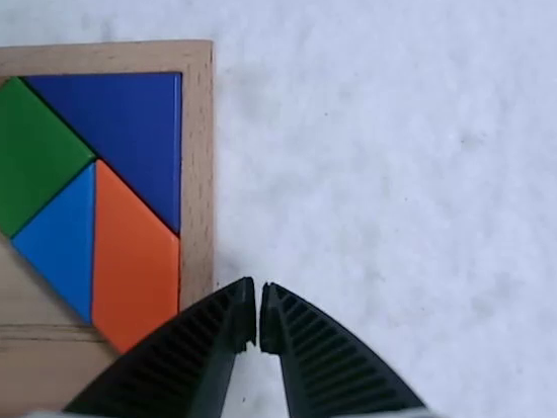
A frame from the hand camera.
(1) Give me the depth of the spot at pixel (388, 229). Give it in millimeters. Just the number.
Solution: 148
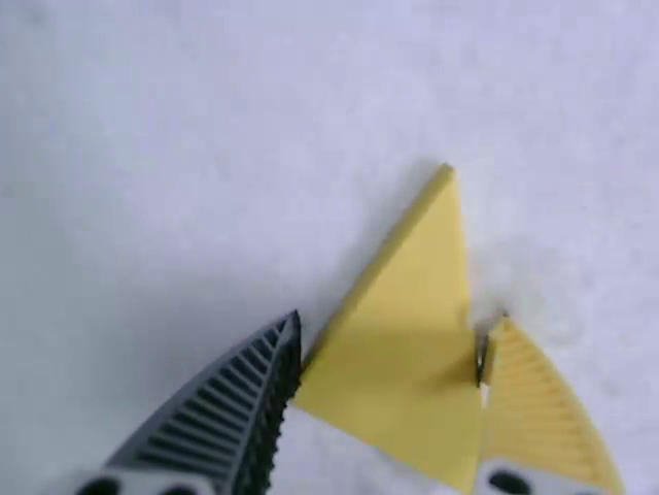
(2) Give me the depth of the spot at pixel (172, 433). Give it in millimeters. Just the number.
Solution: 86
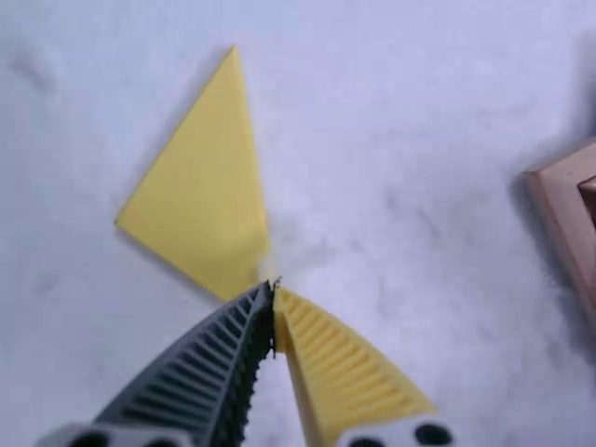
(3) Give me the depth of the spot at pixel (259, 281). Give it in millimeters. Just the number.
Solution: 141
